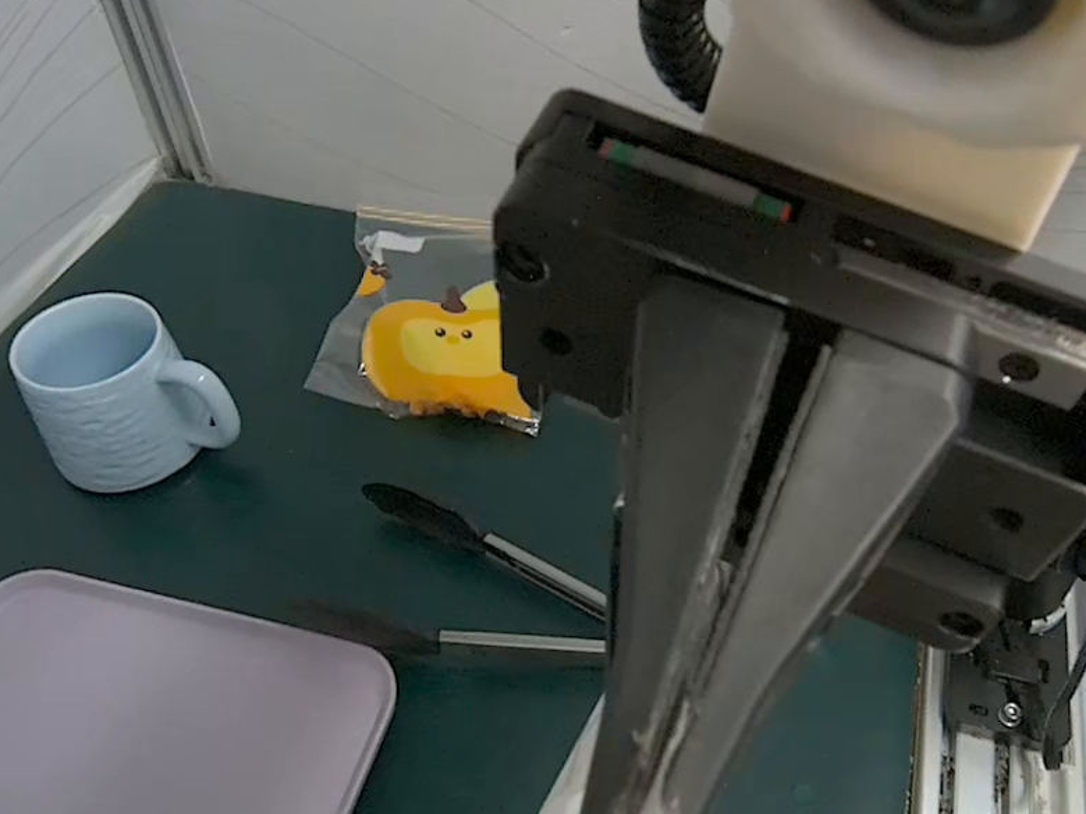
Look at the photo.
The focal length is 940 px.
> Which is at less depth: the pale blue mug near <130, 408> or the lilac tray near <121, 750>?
the lilac tray
